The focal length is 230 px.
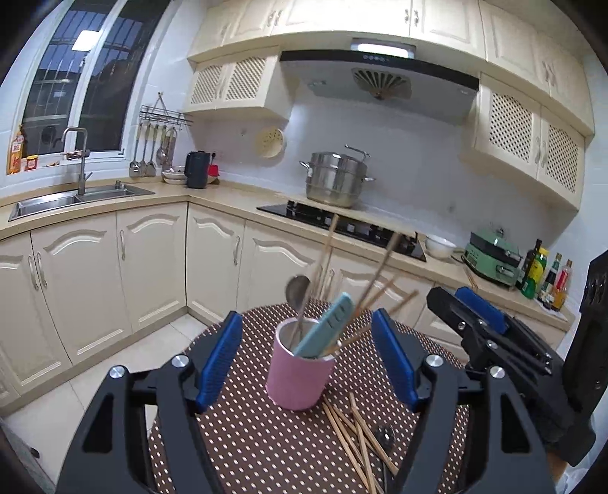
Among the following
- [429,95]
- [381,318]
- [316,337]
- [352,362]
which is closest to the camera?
[381,318]

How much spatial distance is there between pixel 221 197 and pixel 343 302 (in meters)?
1.10

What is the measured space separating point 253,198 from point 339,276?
2.295 ft

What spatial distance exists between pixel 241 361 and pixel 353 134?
1.32 metres

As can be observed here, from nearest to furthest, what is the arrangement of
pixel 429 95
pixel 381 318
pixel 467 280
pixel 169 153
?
pixel 381 318, pixel 467 280, pixel 429 95, pixel 169 153

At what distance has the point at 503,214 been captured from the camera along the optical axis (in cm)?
97.4

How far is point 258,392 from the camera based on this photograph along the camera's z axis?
0.927 ft

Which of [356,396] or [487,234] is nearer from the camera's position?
[356,396]

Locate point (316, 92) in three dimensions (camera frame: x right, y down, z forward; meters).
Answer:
(0.063, -0.998, 1.193)

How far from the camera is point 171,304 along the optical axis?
120.3cm

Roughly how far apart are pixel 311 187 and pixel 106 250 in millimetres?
971

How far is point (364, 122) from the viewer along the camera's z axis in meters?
1.19

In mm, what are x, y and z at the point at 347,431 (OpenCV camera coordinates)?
(53, 231, 237)

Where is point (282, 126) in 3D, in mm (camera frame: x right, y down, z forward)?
(-158, -846, 1377)

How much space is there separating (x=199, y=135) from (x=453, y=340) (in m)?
2.08

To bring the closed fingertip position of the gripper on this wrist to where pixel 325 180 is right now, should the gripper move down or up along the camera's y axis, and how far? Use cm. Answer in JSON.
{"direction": "up", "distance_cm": 36.8}

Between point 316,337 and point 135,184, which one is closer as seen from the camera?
point 316,337

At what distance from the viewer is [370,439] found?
0.22 m

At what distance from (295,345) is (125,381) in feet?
0.82

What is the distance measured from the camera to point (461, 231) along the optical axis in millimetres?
1115

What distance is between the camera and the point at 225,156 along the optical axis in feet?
5.25

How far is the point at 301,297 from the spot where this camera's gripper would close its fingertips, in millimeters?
169

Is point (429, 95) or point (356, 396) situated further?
point (429, 95)

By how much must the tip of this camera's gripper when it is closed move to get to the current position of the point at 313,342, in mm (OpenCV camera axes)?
(8, 52, 90)

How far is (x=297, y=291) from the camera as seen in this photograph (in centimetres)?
29.5

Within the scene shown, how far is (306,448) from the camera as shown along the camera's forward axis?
8.29 inches

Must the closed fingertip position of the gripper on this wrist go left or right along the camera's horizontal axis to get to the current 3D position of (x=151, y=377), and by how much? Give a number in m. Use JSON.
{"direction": "left", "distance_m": 0.058}
